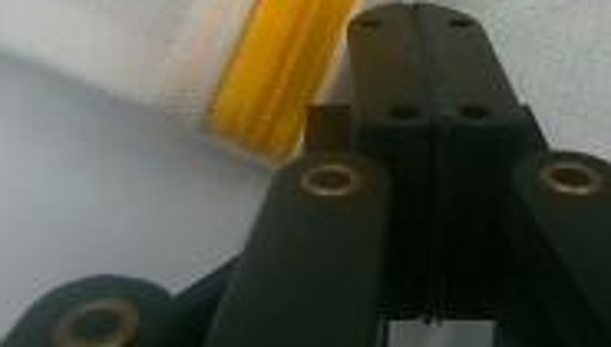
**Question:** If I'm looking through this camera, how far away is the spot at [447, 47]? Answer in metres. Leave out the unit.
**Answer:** 0.088

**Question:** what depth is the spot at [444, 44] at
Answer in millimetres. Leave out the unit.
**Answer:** 89

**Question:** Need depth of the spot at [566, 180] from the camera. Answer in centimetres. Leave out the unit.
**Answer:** 7.1

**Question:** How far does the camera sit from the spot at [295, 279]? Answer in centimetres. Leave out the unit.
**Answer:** 6.2

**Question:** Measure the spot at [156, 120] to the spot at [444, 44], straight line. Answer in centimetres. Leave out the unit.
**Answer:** 4.8

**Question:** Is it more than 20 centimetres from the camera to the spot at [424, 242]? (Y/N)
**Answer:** N.

